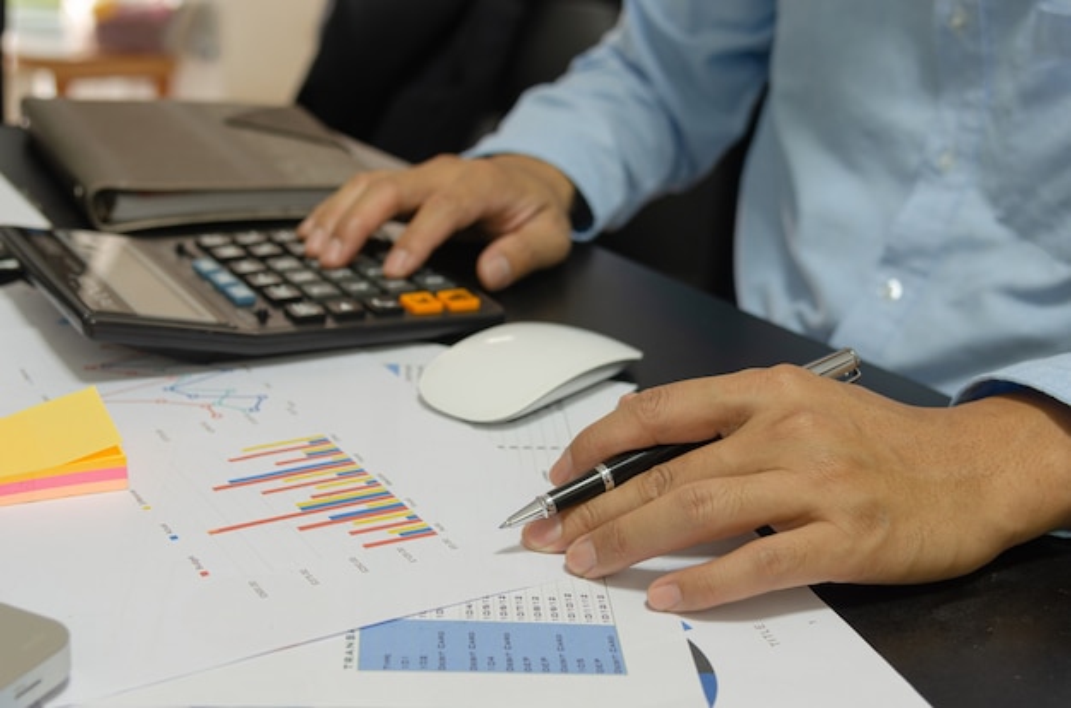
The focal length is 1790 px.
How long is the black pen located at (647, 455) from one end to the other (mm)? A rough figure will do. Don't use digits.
One hundred thirty-eight millimetres.
